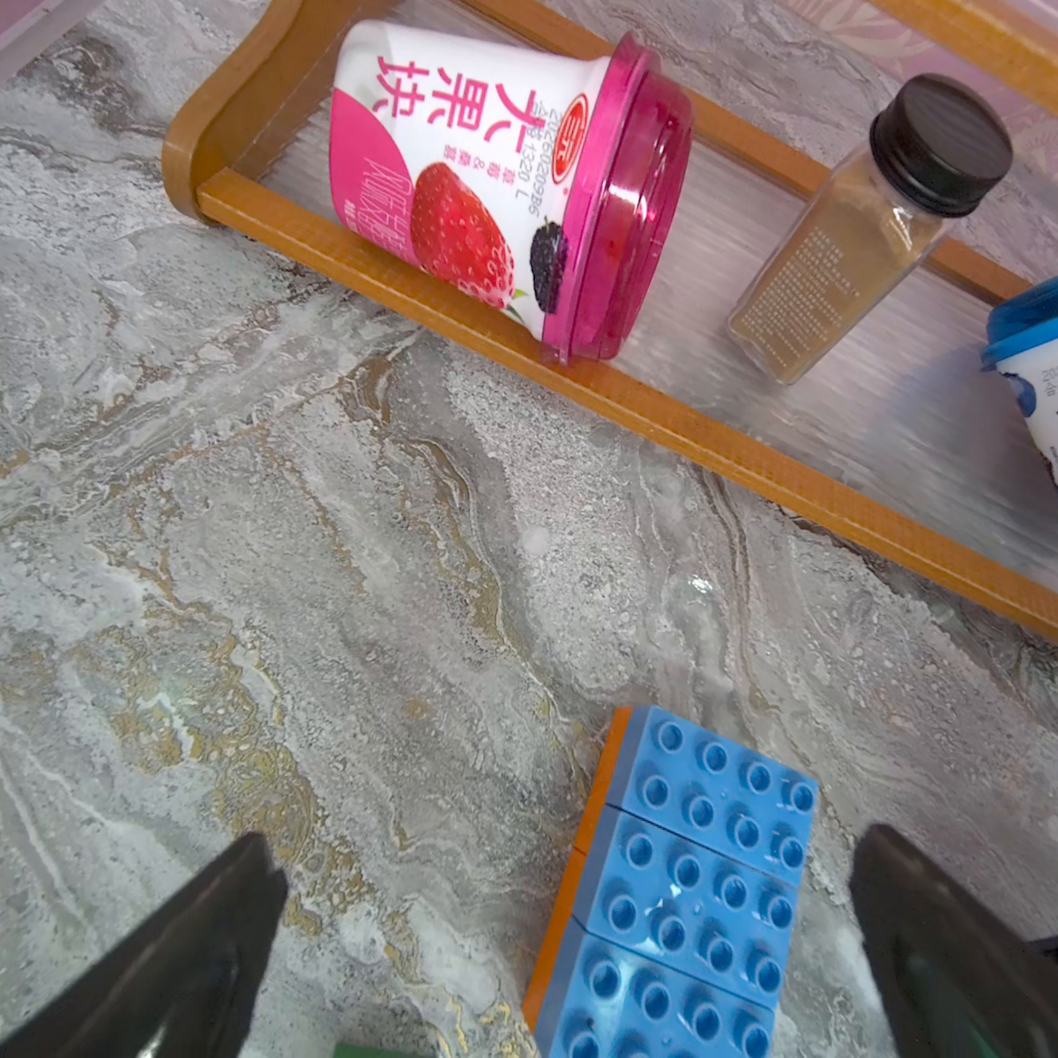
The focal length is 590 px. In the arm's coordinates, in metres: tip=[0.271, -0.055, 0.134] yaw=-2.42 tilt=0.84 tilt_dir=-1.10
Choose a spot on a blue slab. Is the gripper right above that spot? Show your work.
Blue slab: pixel (698, 870)
Spot straight below the gripper: (473, 793)
Offset right in the picture ~ 0.063 m
Offset up in the picture ~ -0.018 m
Picture right, in the arm's axes = (cos(yaw), sin(yaw)) = (cos(-2.42), sin(-2.42)) = (-0.751, -0.661)
Picture up, in the arm's axes = (-sin(yaw), cos(yaw)) = (0.661, -0.751)
Move = offset right * picture right + offset up * picture up = 0.063 * (-0.751, -0.661) + (-0.018) * (0.661, -0.751) = (-0.059, -0.028) m
Goal = tip + move = (0.271, -0.055) + (-0.059, -0.028) = (0.212, -0.083) m
Distance to move = sqrt((-0.059)**2 + (-0.028)**2) = 0.065 m
Lined up (within 0.02 m)? 0.065 >= 0.02, so no
